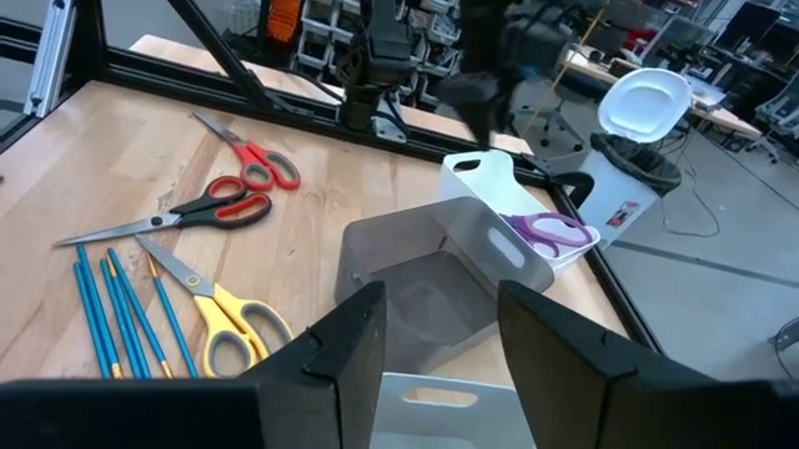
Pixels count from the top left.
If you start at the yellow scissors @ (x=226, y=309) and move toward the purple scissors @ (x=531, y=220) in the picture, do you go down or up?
up
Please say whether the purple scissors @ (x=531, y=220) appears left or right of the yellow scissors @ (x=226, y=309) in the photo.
right
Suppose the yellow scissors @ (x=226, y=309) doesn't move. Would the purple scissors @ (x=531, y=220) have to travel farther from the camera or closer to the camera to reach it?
closer
